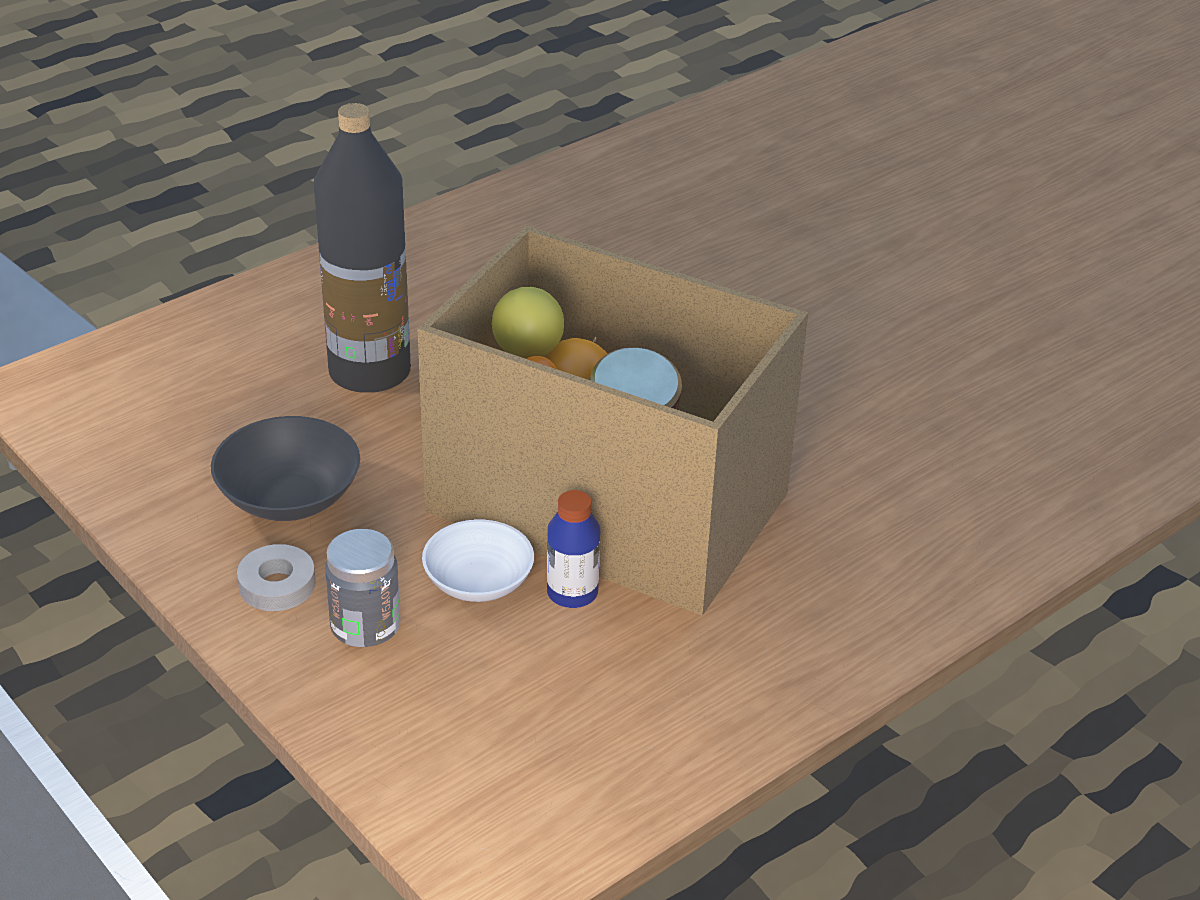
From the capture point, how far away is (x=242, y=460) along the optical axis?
189.0cm

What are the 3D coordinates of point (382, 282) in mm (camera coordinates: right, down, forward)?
(-220, -170, 1934)

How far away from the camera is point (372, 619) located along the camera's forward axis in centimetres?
169.6

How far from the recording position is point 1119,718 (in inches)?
116.64

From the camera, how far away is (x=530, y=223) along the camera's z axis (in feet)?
7.479

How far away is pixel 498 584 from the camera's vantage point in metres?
1.786

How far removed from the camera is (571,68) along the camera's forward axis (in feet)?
14.955

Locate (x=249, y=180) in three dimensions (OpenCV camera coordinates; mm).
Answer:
(-758, -583, 4126)

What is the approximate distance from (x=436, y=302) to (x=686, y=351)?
1.327 ft

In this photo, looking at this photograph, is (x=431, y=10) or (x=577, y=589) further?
(x=431, y=10)

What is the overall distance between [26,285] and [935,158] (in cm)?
144.6

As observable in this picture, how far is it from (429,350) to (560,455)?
0.153 metres

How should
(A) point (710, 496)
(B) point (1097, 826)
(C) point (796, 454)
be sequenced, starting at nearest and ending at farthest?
(A) point (710, 496), (C) point (796, 454), (B) point (1097, 826)

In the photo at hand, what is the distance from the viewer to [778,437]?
180.9 cm

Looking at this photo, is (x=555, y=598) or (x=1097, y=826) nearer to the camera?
(x=555, y=598)

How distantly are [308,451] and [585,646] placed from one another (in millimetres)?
376

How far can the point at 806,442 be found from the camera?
196.9 centimetres
